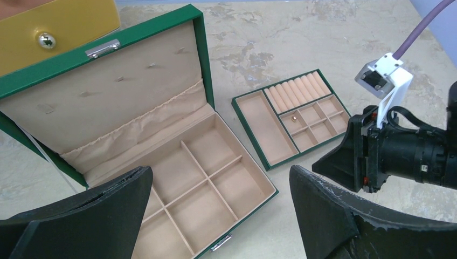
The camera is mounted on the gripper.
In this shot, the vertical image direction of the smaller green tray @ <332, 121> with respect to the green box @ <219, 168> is up.
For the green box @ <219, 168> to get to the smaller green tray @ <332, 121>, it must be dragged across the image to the right.
